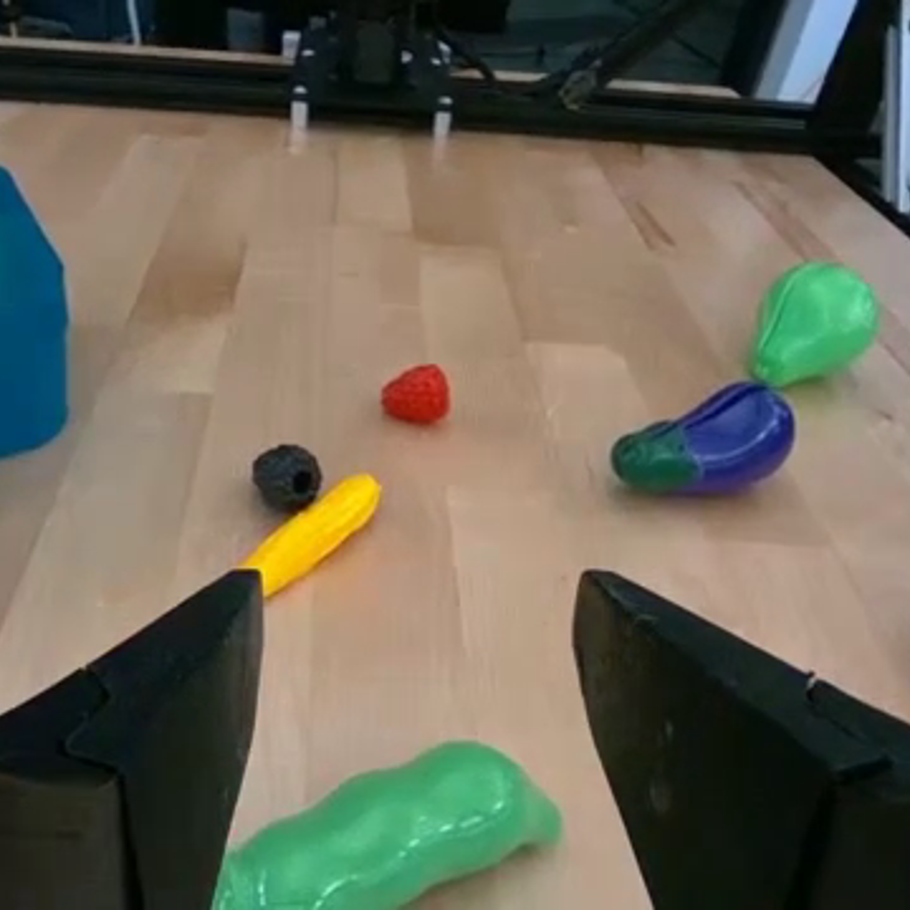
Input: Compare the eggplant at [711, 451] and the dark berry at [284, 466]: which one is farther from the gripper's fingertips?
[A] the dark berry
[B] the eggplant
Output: B
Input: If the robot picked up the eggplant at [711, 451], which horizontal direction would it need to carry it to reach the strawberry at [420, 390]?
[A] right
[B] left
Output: B
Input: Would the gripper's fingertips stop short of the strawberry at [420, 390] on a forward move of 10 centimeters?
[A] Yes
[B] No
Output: A
